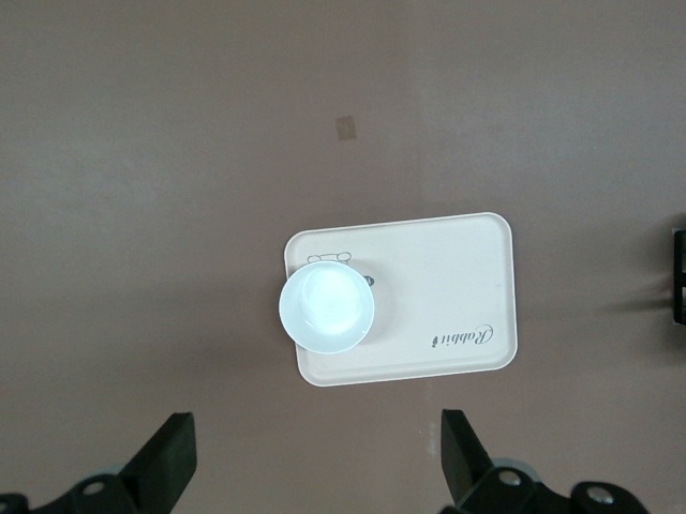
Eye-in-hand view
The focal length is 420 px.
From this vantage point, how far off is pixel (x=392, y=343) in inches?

Looks like 22.8 in.

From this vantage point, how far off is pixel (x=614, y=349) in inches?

Looks like 22.8 in.

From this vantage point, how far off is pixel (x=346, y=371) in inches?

Looks like 23.1 in.

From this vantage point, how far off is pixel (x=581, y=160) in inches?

Looks like 21.5 in.

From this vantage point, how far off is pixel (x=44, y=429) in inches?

Looks like 23.7 in.

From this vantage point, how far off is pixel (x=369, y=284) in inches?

Looks like 22.4 in.

